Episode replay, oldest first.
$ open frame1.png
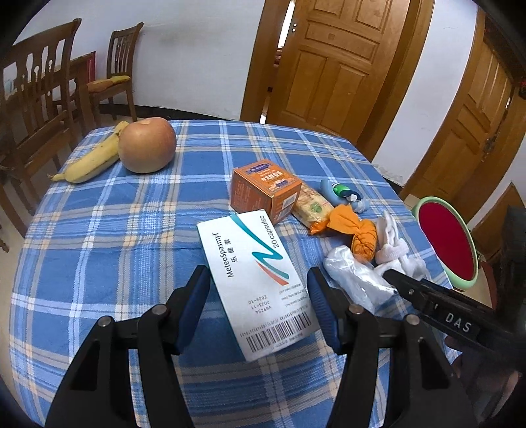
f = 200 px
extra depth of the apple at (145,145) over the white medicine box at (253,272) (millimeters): 66
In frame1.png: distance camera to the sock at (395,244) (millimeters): 160
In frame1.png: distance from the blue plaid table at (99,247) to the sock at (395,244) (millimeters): 277
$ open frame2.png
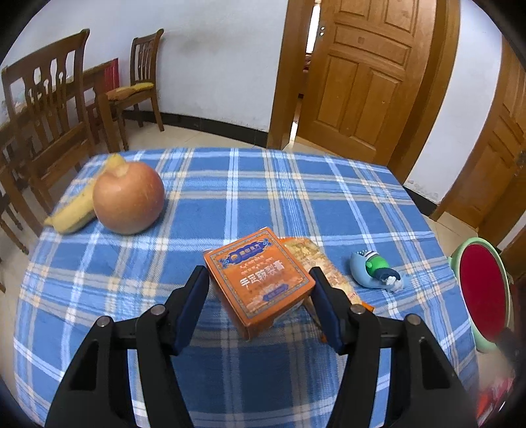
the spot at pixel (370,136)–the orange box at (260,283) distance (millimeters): 1517
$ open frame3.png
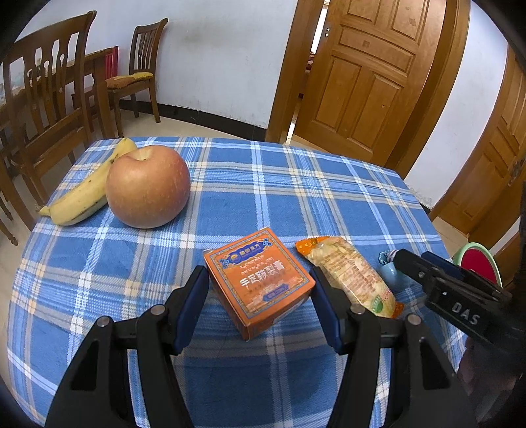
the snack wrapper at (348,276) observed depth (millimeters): 141
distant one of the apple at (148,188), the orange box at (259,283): apple
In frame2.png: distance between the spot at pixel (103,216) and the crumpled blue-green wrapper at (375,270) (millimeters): 246
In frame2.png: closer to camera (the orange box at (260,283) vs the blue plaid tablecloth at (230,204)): orange box
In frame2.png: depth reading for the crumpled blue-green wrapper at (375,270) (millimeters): 155
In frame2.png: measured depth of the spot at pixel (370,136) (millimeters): 1228
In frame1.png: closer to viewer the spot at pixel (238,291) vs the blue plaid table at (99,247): spot at pixel (238,291)
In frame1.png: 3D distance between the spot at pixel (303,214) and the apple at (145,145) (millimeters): 182
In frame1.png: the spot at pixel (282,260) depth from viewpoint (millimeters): 122
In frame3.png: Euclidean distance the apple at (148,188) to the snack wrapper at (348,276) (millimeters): 161
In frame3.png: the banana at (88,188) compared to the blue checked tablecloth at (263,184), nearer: banana
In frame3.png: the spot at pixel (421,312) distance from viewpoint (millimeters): 144
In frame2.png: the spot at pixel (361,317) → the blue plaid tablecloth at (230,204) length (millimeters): 176
